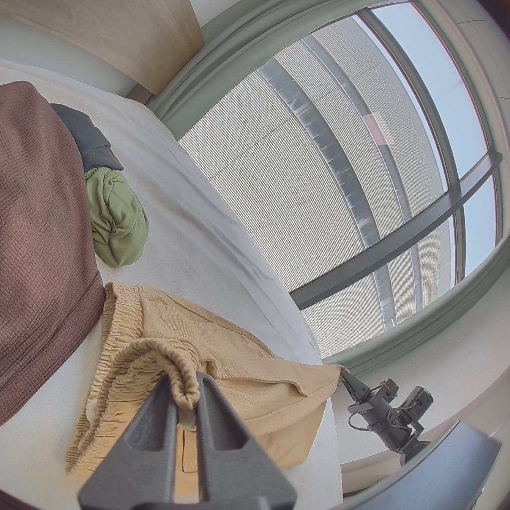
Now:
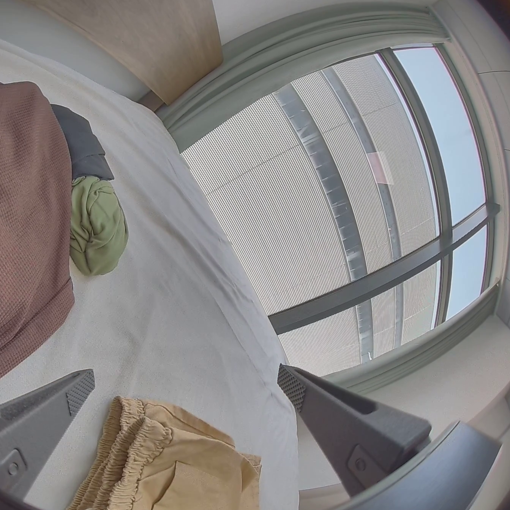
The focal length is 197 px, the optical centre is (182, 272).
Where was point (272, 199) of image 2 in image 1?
[277, 174]
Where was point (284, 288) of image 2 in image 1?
[301, 262]
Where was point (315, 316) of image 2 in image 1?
[335, 287]
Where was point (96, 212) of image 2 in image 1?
[114, 202]
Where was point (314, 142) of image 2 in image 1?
[307, 113]
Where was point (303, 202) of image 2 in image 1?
[308, 172]
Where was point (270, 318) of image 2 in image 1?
[291, 294]
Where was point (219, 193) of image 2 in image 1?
[222, 176]
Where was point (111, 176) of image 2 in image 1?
[120, 167]
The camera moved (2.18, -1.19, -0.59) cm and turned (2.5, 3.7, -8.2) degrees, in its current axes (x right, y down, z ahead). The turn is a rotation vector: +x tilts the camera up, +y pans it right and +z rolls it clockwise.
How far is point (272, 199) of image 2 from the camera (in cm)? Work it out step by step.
Same point in image 1: (277, 174)
Lens distortion: too large to triangulate
Depth by eye ≈ 107.7 cm
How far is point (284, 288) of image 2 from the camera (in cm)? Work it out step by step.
Same point in image 1: (301, 262)
Lens distortion: too large to triangulate
Depth by eye ≈ 132.2 cm
